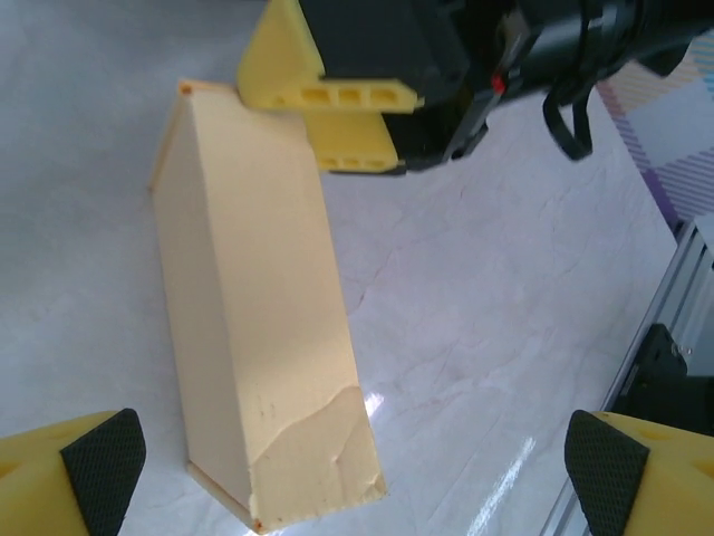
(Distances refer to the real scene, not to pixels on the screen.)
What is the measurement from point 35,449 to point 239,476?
8.0cm

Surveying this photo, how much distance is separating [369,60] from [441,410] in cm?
24.5

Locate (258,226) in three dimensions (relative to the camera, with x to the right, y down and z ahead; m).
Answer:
(-0.032, -0.015, 0.150)

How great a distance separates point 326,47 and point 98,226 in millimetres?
152

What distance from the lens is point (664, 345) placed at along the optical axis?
0.48 m

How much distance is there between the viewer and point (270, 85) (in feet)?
0.49

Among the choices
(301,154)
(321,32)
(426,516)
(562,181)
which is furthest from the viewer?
(562,181)

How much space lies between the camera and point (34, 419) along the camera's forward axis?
19.0cm

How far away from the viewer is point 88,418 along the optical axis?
8.5 cm

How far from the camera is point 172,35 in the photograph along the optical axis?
258 millimetres

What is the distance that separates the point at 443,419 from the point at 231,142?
0.24m

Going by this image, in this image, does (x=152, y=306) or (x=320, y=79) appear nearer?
(x=320, y=79)

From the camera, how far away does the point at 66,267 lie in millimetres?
207

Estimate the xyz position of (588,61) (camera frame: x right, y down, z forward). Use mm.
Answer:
(96, -84, 175)

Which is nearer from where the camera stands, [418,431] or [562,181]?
[418,431]

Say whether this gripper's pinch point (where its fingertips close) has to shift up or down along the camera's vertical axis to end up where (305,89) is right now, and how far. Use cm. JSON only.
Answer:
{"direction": "up", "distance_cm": 9.6}

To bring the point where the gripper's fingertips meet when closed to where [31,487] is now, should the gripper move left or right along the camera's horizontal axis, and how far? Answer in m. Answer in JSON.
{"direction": "left", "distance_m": 0.047}

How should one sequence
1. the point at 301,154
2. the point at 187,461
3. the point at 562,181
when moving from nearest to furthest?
the point at 301,154
the point at 187,461
the point at 562,181

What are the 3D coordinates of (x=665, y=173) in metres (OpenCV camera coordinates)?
(0.432, -0.131, 0.594)

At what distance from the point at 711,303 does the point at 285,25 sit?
2.246ft

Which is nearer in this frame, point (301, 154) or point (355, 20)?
point (355, 20)

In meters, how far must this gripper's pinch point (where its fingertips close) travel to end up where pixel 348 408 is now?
0.05

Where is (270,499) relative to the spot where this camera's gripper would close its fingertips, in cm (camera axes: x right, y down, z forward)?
(-2.5, 3.4, 3.8)

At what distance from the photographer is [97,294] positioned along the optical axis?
212 mm

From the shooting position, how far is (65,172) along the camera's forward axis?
0.21 m

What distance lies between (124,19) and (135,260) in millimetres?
139

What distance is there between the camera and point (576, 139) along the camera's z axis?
0.611 ft
